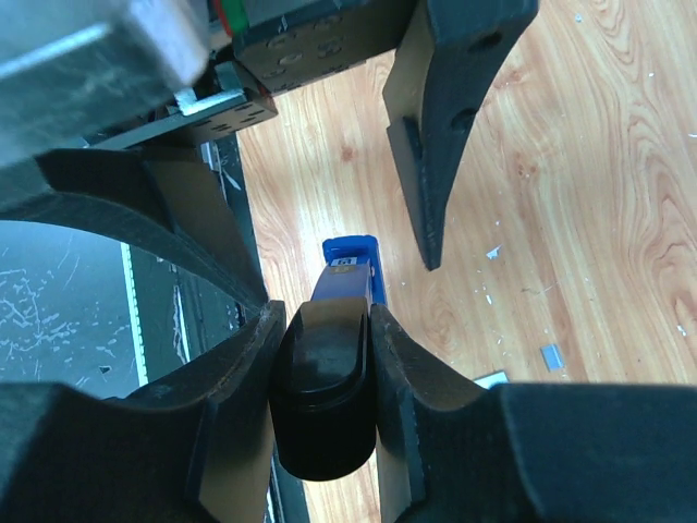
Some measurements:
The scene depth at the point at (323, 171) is 43.6 centimetres.
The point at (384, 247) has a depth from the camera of 41.2 centimetres.
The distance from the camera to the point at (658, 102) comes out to 36.7 centimetres.
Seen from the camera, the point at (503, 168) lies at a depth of 39.3 centimetres.
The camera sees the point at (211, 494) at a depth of 6.8 centimetres.
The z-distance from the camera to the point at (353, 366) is 11.0 centimetres.
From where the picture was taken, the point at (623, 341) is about 35.3 centimetres away.
